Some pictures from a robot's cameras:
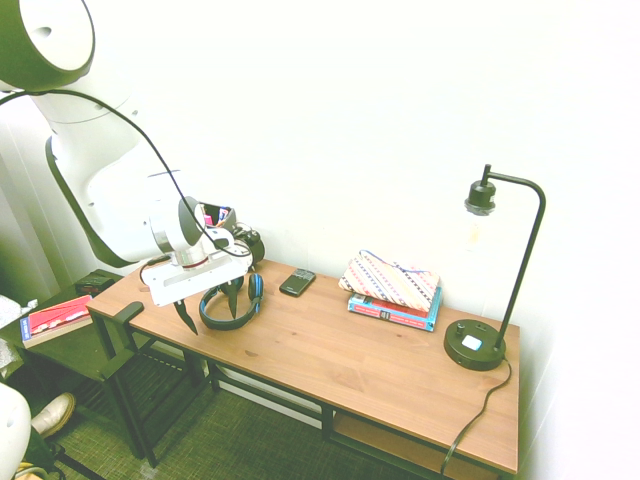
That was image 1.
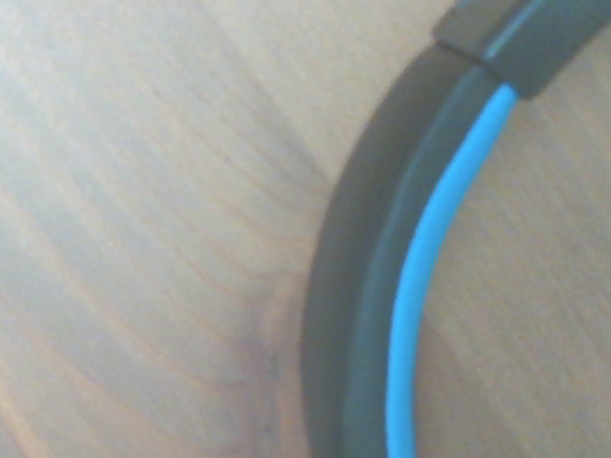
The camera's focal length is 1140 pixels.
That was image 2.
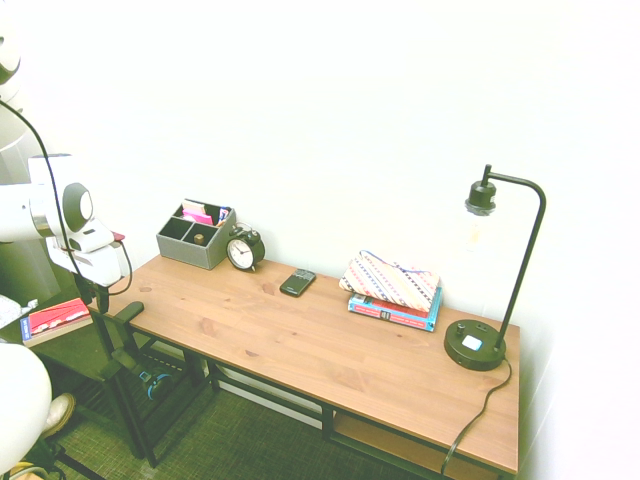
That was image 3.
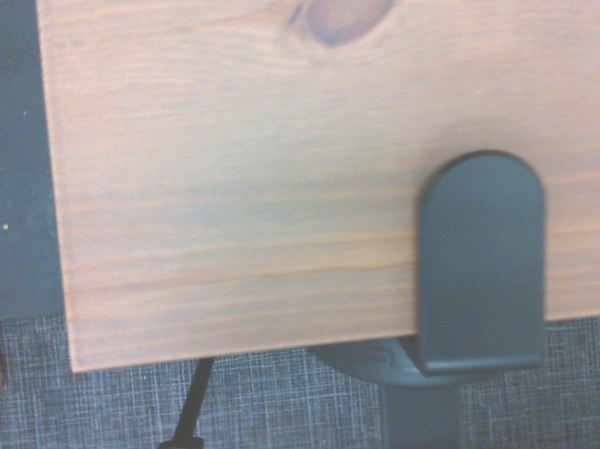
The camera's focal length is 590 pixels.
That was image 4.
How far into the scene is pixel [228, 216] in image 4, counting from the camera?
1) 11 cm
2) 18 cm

2

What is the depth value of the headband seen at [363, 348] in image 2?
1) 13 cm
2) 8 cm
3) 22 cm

1

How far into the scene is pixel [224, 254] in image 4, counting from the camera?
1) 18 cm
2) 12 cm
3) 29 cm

1

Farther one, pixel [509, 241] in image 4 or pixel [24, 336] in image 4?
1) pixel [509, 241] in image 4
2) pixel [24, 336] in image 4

2

